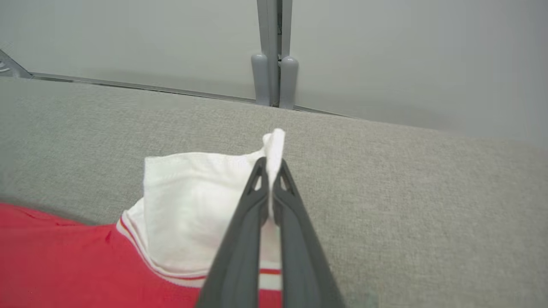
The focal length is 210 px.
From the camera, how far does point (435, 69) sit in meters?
0.397

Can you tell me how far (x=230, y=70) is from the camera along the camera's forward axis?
0.522 metres

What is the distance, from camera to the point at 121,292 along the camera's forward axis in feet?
0.456

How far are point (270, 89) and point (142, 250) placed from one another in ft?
1.588

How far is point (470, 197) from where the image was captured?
187 mm

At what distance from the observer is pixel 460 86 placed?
0.415 metres

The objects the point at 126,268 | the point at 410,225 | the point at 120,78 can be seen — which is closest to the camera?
the point at 126,268

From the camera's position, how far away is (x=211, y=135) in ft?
0.731

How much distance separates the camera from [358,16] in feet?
1.153

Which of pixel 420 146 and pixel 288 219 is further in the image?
pixel 420 146

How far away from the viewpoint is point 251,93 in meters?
0.579

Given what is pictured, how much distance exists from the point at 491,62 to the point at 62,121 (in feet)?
2.181

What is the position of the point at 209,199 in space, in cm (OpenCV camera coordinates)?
(-4.3, 3.3, 14.3)

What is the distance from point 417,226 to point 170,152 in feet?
0.775

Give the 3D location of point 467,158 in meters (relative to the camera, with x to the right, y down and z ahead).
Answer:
(0.205, 0.007, 0.212)

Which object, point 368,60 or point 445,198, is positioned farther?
point 368,60

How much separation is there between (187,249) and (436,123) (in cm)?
61.8

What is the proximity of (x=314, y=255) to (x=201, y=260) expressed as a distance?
0.106 m

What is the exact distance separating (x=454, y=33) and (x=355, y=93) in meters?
0.205

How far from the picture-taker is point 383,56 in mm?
402

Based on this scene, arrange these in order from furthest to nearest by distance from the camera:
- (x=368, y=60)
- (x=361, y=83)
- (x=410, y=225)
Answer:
(x=361, y=83) > (x=368, y=60) > (x=410, y=225)

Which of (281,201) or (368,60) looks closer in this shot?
(281,201)

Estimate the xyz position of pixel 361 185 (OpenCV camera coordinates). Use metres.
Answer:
(0.082, 0.031, 0.192)
